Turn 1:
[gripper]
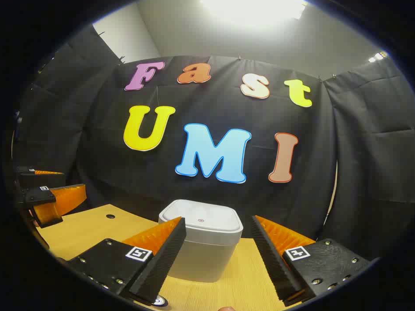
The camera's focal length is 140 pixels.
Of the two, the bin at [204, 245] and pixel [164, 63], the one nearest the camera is the bin at [204, 245].
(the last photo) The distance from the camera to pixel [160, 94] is 75 cm.
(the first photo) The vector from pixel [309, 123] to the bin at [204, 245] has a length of 84 cm.
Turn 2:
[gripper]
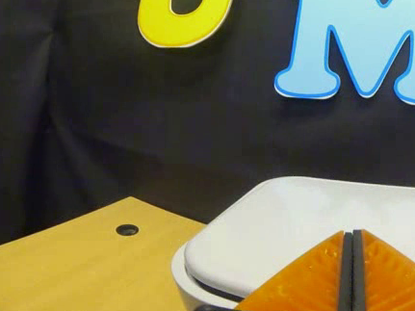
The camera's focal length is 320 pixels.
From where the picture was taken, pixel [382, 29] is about 36 cm away.
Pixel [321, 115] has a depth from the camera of 47 cm.
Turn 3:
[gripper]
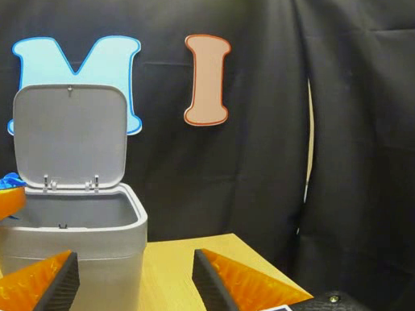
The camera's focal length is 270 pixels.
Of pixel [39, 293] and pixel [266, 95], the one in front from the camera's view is pixel [39, 293].
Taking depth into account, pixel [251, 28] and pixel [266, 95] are 25 cm apart.
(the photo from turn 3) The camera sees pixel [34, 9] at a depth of 46 cm.
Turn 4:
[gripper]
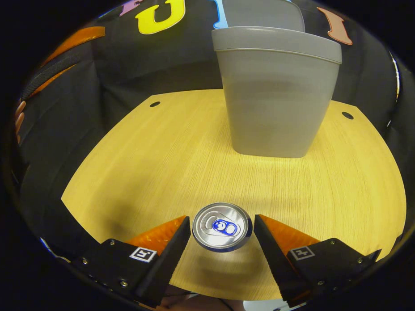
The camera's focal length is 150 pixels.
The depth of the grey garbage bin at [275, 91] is 17 cm.
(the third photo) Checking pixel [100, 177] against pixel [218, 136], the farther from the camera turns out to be pixel [218, 136].
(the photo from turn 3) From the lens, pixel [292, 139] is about 80 cm away.
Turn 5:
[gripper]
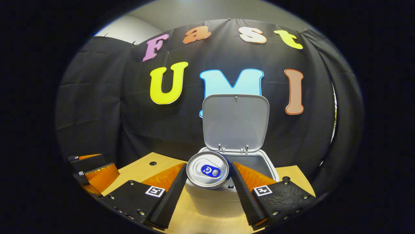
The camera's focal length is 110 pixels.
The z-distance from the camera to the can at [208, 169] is 12 cm.
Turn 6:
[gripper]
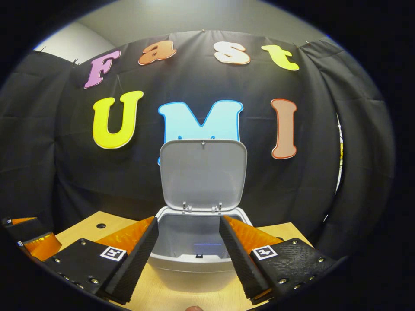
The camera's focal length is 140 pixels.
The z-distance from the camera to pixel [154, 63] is 50 cm.
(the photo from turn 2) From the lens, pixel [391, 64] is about 37 cm away.
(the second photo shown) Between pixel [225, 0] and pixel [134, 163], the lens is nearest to pixel [225, 0].
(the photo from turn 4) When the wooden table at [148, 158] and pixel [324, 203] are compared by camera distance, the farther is the wooden table at [148, 158].
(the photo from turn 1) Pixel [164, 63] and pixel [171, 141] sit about 70 cm from each other.
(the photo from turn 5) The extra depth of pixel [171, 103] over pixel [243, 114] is 32 cm.
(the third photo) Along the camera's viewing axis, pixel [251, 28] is 73 cm out.
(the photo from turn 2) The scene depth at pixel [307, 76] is 45 cm.
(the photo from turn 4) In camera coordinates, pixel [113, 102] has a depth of 71 cm.
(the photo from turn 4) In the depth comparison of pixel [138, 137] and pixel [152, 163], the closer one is pixel [152, 163].
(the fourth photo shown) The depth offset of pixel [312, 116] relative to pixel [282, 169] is -8 cm.
